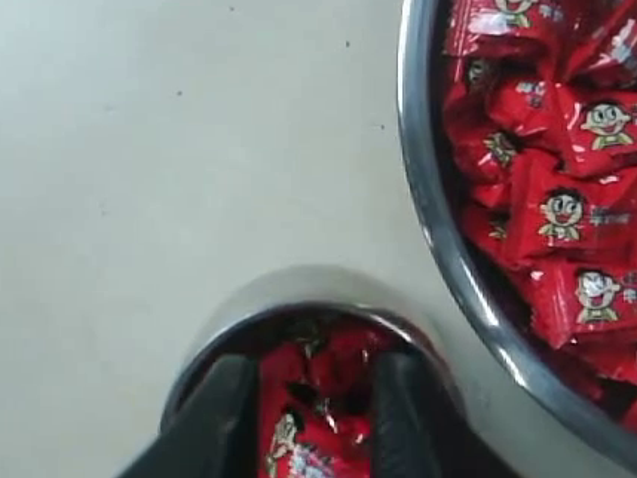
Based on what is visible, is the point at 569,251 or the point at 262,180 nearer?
the point at 569,251

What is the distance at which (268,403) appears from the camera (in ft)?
0.54

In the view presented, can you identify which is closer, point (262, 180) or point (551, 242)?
point (551, 242)

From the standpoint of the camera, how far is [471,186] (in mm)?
217

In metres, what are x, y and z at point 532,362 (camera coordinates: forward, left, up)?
(0.198, -0.057, -0.033)

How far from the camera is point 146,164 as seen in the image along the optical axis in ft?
0.78

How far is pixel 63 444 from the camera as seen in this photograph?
240 millimetres

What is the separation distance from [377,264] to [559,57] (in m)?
0.08

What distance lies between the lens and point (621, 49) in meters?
0.20

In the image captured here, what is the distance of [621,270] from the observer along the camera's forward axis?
20.2cm

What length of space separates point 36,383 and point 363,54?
150 millimetres

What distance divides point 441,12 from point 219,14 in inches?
2.98

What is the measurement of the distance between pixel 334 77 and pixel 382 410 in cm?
15.0

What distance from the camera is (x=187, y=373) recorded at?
6.34 inches

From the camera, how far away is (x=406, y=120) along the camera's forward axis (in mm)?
196

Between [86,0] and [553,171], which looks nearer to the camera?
[553,171]

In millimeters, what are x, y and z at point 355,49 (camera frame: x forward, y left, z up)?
(235, -12, 61)

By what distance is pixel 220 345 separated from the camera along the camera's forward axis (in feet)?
0.53

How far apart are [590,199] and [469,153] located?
3.6cm

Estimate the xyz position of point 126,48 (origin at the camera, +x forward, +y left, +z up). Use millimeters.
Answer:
(236, 62, 62)

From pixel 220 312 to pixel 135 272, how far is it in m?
0.03
